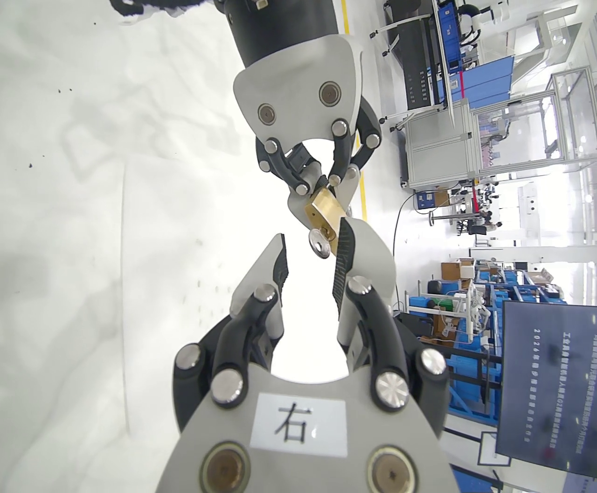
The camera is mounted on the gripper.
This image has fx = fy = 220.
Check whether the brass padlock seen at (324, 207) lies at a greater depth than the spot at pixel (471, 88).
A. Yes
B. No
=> B
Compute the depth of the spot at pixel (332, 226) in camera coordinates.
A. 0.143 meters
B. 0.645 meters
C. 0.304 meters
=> A
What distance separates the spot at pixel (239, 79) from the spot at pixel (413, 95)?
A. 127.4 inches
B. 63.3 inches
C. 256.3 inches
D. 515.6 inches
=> A
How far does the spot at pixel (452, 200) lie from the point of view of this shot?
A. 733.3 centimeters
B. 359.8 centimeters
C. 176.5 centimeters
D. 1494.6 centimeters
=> B
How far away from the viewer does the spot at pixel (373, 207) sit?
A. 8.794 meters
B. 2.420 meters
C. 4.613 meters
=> B
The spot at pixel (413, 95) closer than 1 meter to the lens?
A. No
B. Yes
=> A
